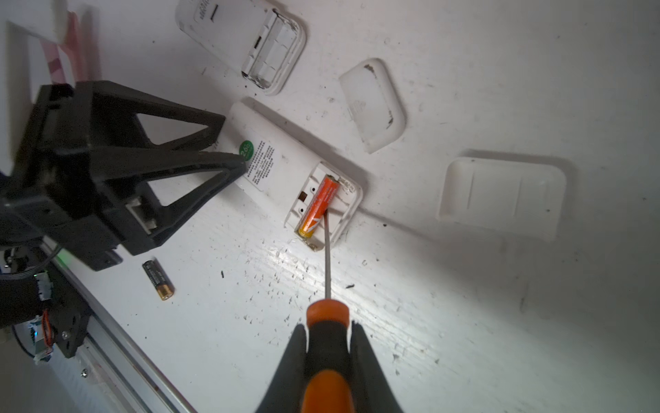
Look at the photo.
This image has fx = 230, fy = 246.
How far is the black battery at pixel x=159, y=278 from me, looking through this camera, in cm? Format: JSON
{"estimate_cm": 23.4}

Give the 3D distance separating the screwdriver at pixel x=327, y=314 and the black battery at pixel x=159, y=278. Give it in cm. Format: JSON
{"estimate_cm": 23.0}

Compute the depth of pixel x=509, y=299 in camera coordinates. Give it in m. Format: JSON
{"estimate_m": 0.129}

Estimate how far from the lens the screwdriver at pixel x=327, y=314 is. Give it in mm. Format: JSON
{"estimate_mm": 84}

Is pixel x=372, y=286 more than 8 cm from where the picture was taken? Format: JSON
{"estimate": true}

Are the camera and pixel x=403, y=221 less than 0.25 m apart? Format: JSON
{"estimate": true}

